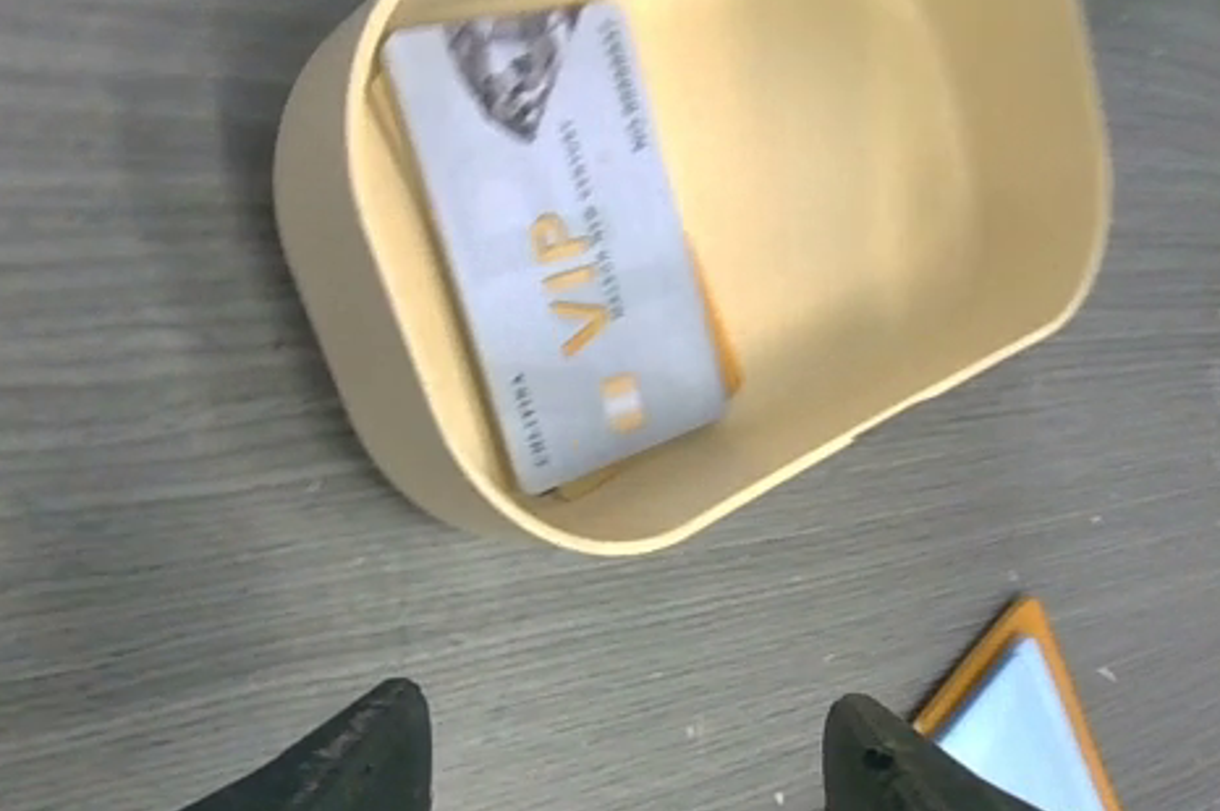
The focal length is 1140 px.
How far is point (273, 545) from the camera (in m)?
0.20
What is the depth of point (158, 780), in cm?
19.1
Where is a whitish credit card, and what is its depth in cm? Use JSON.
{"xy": [522, 100], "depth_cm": 21.0}
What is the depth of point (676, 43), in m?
0.24
